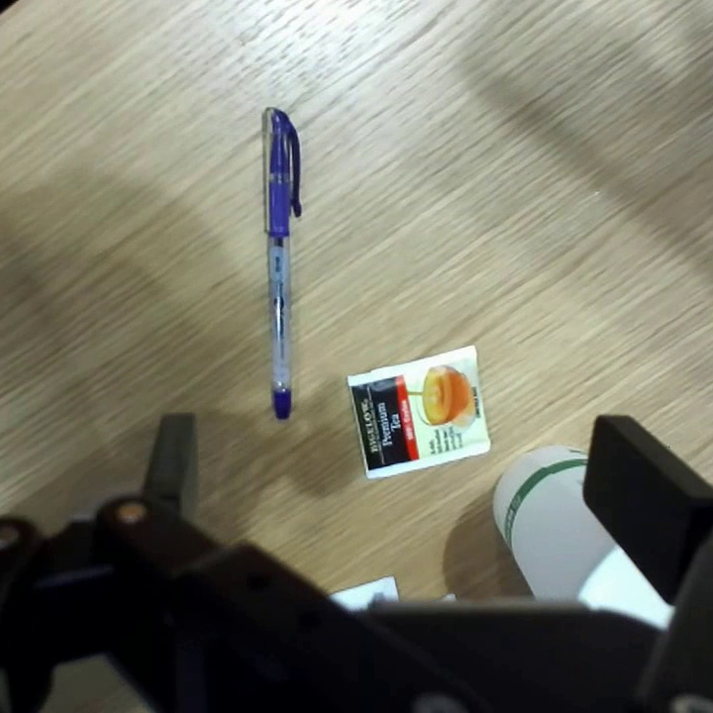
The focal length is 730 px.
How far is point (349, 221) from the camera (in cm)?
33.3
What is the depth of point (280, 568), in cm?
9.5
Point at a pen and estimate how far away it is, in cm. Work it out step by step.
Location: (280, 132)
Opposite edges: (281, 110), (286, 418)
Span in the image = sqrt((286 - 281)^2 + (418 - 110)^2) = 308 px
True span: about 14.0 cm
Distance = focal length * true span / span in the image = 730 * 14.0 / 308 = 33.2 cm
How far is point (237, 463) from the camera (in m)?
0.361
